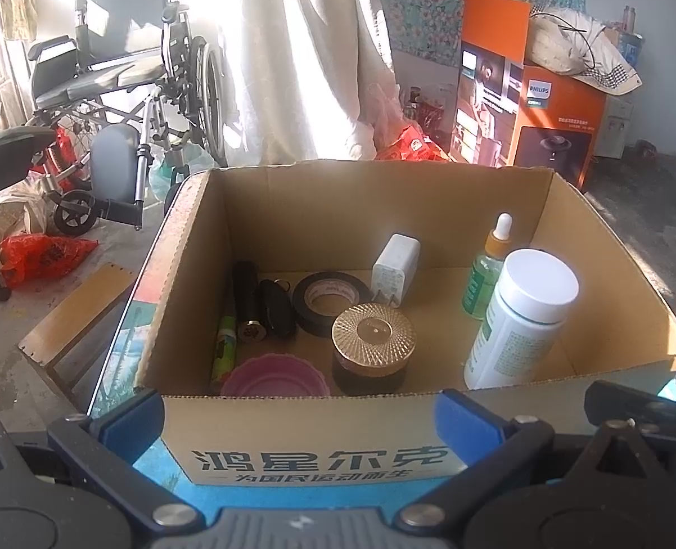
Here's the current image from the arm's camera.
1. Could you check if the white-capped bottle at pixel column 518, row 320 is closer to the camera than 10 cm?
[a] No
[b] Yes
[a]
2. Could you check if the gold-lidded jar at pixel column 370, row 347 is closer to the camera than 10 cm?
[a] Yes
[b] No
[b]
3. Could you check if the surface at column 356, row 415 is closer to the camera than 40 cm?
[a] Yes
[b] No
[a]
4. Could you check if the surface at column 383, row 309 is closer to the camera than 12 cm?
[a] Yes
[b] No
[b]
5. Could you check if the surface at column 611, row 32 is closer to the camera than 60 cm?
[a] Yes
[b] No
[b]
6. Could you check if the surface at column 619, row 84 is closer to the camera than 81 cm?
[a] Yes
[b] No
[b]
